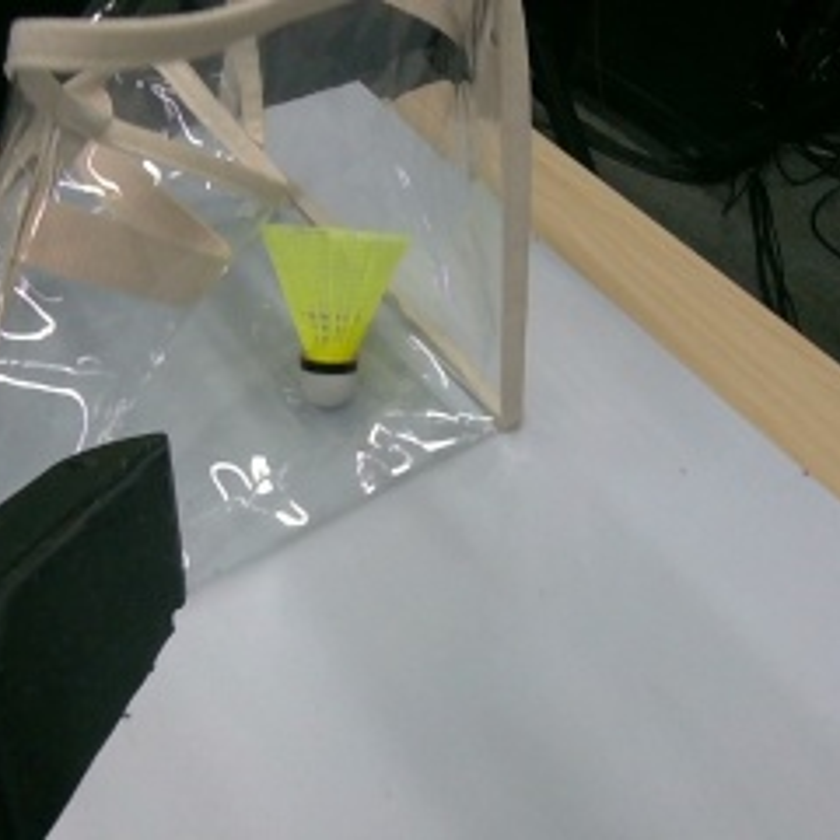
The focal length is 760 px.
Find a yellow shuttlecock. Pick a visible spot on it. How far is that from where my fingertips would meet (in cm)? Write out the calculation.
Where the fingertips would meet: at (528, 462), depth ≈ 11.2 cm
Yellow shuttlecock: at (330, 316), depth ≈ 32.9 cm
Forward = object depth − fingertip depth = 32.9 − 11.2 = 21.7 cm
Right of the fingertips ≈ -6.8 cm
Down from the fingertips ≈ -5.0 cm
Distance = √(forward² + right² + down²) = √(21.7² + (-6.8)² + (-5.0)²) = 23.3 cm
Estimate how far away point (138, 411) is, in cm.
34.6
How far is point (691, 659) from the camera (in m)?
0.296
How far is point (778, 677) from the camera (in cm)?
29.4
